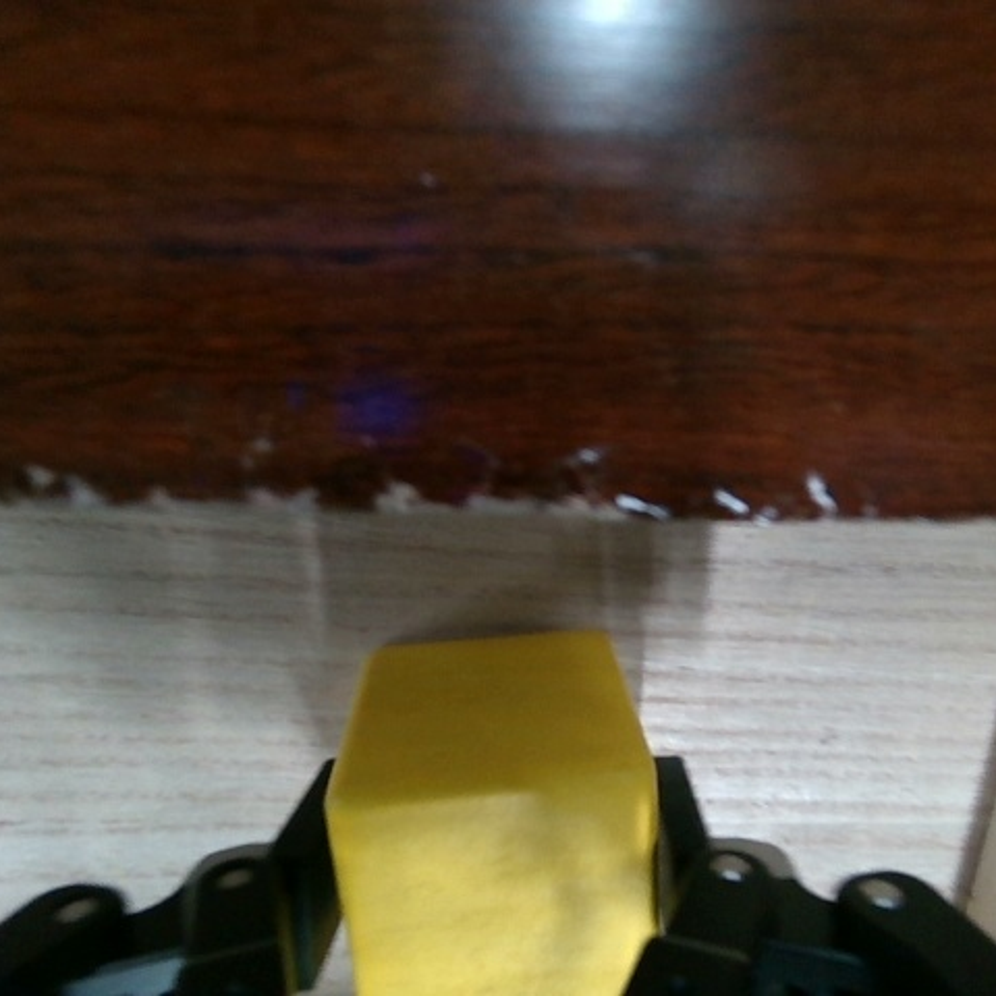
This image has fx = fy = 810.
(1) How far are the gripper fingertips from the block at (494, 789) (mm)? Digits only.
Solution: 49
